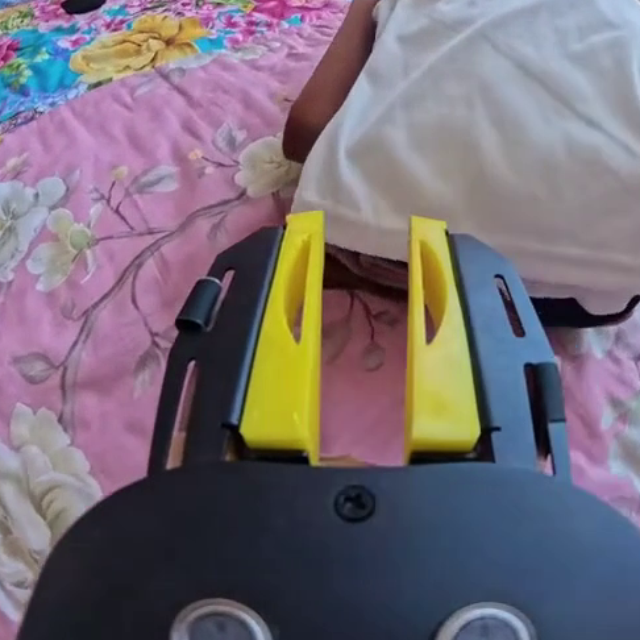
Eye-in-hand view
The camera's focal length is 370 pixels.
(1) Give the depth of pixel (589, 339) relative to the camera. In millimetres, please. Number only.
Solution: 292
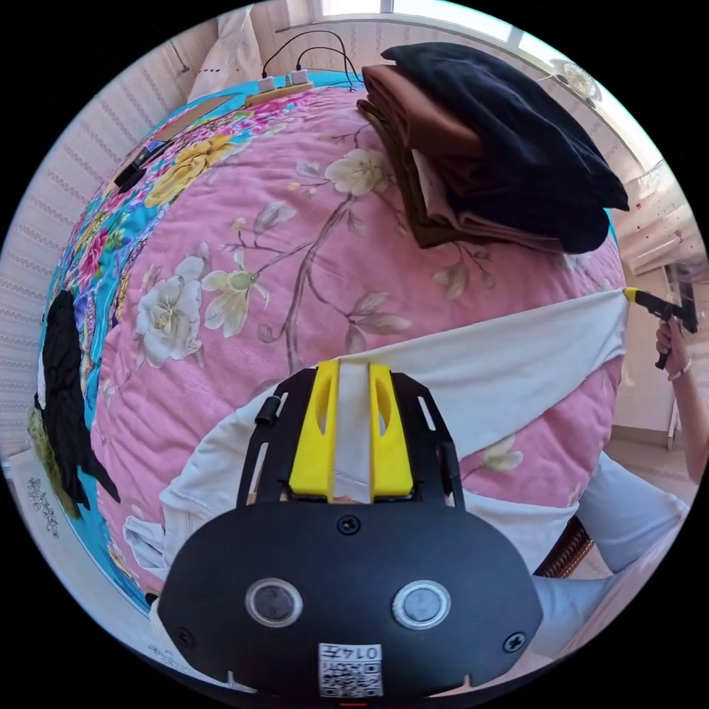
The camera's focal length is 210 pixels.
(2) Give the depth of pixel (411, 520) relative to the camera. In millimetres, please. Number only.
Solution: 47
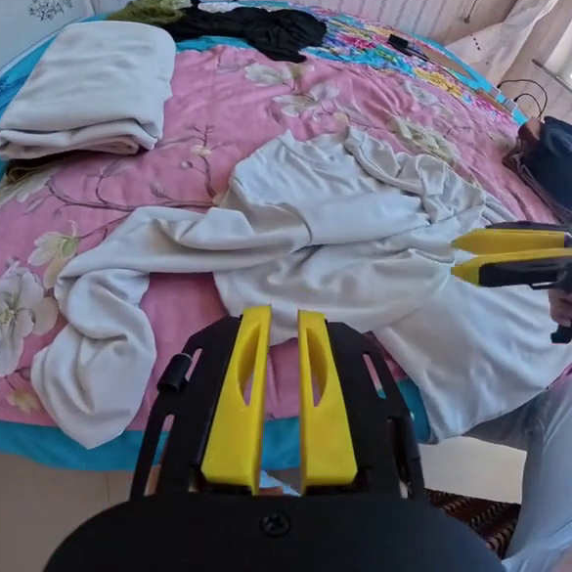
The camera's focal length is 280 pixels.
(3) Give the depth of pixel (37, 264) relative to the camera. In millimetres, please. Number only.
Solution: 254
